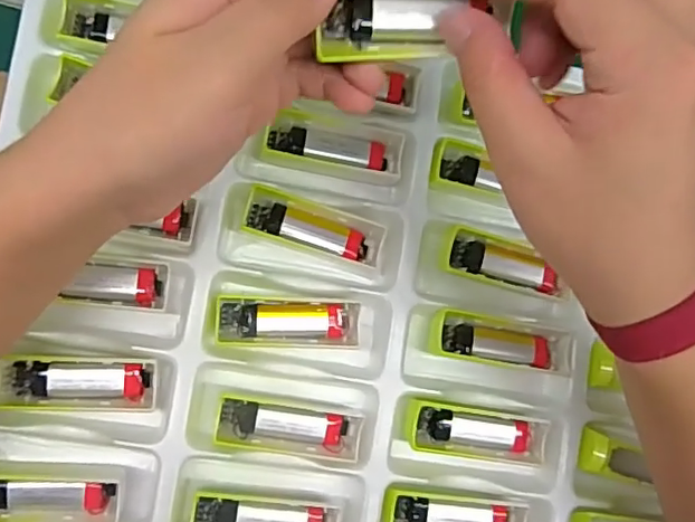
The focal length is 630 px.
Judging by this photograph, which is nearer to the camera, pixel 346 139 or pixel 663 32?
pixel 663 32

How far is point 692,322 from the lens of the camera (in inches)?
9.30

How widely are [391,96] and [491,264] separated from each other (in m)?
0.113

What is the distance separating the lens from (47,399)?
1.038 feet

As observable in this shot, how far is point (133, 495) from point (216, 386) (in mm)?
74

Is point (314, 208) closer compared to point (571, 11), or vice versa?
point (571, 11)

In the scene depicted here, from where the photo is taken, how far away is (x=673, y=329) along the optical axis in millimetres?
237

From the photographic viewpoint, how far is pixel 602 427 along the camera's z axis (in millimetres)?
369

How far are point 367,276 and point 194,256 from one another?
0.332 ft

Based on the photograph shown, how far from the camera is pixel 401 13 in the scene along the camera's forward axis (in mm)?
247

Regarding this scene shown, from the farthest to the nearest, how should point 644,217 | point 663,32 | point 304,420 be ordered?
point 304,420, point 644,217, point 663,32

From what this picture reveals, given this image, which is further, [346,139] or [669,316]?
[346,139]

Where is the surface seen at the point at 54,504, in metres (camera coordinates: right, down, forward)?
(-0.150, 0.125, 0.314)

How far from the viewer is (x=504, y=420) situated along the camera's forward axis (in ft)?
1.195

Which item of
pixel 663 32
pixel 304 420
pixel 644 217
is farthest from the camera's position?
pixel 304 420

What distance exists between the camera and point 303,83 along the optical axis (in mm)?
269

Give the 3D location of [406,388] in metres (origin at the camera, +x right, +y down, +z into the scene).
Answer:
(0.032, 0.071, 0.351)

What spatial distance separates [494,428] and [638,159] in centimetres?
20.2

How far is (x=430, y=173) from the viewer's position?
371 millimetres

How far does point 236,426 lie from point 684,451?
21.4cm

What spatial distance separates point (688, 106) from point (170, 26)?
6.49 inches

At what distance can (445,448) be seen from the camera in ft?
1.161

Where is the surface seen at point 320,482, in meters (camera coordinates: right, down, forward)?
(-0.016, 0.125, 0.352)
